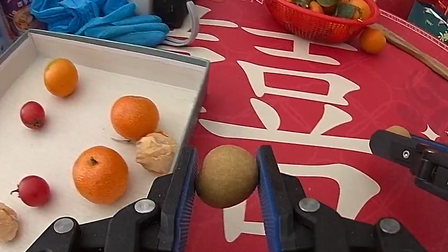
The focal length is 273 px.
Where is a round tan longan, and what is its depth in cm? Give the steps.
Location: (226, 176)
Edge pixels: (201, 167), (255, 188)
Size in pixels = sqrt((255 - 201)**2 + (188 - 167)**2) = 58 px
Real size ~ 2.3 cm
Distance from the camera = focal length * real size / size in pixels = 273 * 2.3 / 58 = 10.8 cm
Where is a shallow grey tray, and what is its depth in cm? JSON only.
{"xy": [124, 50], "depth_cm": 23.4}
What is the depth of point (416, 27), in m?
0.419
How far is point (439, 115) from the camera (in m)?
0.248
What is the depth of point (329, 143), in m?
0.214
